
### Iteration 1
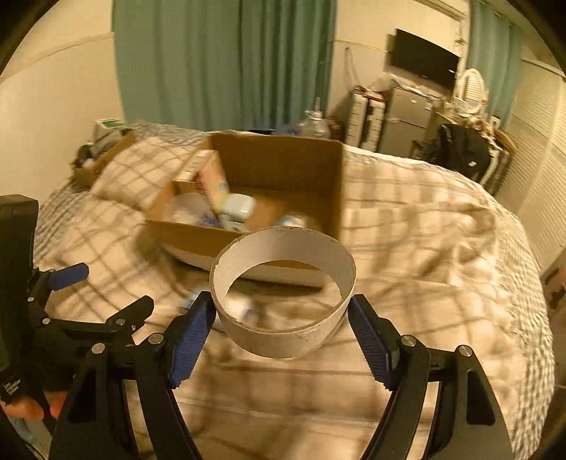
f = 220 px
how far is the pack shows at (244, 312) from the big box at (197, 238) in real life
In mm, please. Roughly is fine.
Close to 99 millimeters.
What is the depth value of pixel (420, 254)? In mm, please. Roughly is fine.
Roughly 221 millimeters.

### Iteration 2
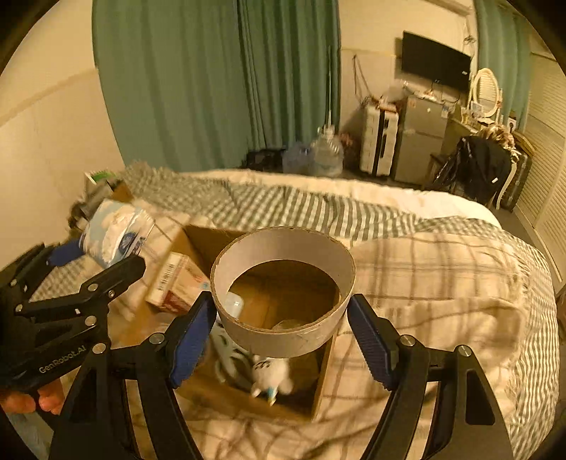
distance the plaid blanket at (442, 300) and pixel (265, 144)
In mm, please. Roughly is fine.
The distance is about 2345 millimeters.
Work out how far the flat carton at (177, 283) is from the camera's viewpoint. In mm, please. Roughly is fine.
It's roughly 232 millimeters from the lens.
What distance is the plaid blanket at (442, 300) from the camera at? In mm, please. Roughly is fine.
The camera is 218 millimeters from the plaid blanket at (442, 300).
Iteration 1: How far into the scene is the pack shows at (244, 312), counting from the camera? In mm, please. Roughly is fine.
Estimated at 238 millimeters.
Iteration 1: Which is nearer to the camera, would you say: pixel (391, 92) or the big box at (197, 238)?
That would be the big box at (197, 238).
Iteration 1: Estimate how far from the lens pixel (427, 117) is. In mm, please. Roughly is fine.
Roughly 1398 millimeters.
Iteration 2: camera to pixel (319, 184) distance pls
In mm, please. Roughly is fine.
Close to 626 millimeters.
